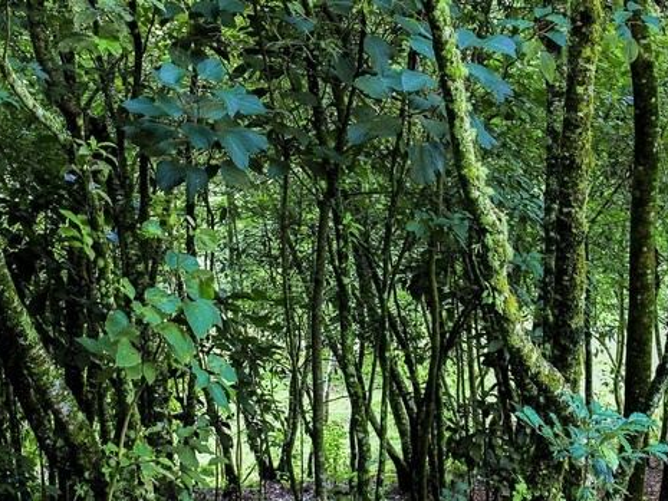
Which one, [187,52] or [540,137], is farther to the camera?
[540,137]

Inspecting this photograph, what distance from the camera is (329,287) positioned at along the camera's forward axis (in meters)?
5.84

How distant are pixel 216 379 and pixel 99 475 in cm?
48

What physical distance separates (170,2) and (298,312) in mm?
5081

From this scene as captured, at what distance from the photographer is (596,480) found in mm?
2214

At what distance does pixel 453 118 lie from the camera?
6.70ft

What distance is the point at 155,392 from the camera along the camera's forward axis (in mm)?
3022

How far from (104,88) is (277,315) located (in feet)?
16.7

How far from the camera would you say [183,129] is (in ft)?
6.86

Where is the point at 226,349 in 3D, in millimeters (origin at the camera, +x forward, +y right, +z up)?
(3573, -548, -504)

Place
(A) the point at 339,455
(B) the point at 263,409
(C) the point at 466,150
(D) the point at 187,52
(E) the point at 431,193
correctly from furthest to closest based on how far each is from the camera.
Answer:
1. (A) the point at 339,455
2. (B) the point at 263,409
3. (E) the point at 431,193
4. (D) the point at 187,52
5. (C) the point at 466,150

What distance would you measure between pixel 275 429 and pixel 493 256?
323 centimetres

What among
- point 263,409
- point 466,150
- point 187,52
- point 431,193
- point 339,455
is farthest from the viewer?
point 339,455

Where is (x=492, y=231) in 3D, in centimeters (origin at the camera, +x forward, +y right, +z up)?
(206, 46, 5)

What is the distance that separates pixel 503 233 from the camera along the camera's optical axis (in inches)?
82.1

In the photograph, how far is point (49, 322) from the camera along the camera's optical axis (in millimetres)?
3633

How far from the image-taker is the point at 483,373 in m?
5.36

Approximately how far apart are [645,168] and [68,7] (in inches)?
108

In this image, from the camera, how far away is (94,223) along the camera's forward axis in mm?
2449

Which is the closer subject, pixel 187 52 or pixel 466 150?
pixel 466 150

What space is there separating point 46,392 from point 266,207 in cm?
396

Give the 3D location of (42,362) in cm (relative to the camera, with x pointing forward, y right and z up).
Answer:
(218, -91, -35)
